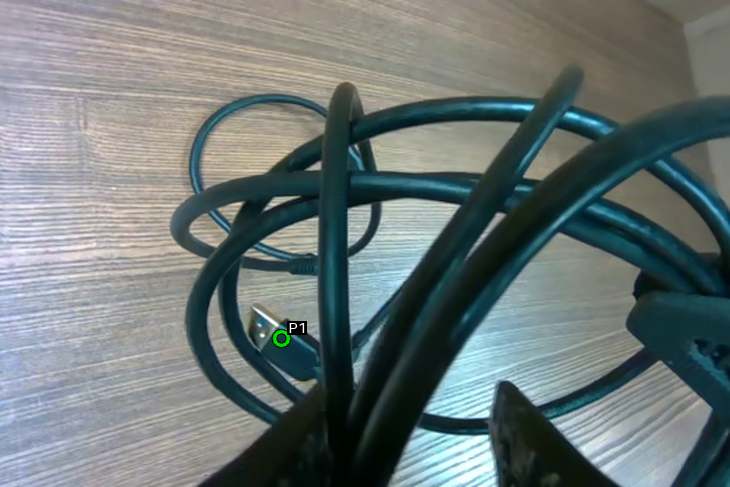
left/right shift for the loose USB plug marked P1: left 4.9 cm
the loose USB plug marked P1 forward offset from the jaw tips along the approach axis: 5.2 cm
